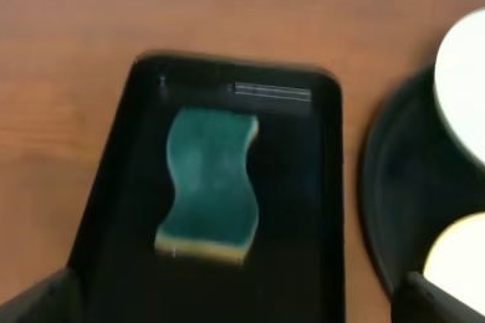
Robot, is the rectangular tray @ column 300, row 241 under 37 centimeters from your finger tips? (Y/N) Y
